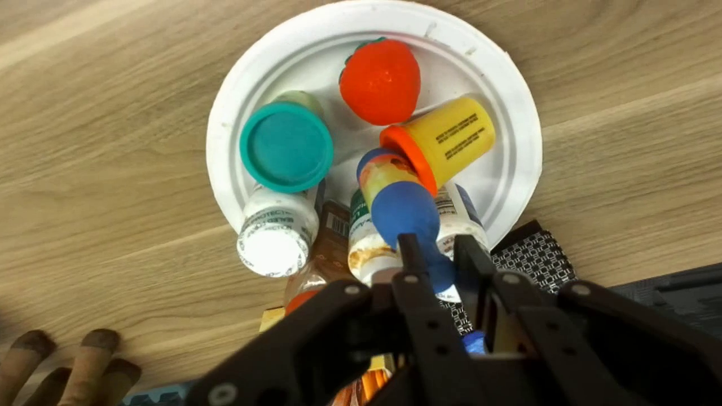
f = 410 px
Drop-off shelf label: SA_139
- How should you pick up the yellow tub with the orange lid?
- Grip it gently around its sides so the lid stays on and nothing nearby gets knocked over.
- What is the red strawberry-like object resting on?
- The white plate
- what is distance of the red strawberry located at column 381, row 81 to the camera
I need it in cm.
- 21.8 cm
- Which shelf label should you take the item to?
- You should take it to the shelf labelled SA_139.
- How far do you reckon the yellow container located at column 459, row 137 is from the white plate located at column 225, row 135 (cm)?
- 14.3 cm
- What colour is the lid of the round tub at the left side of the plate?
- Teal
- Which has the lower depth value, the yellow container located at column 459, row 137 or the blue toy bottle located at column 405, row 211?
- The blue toy bottle
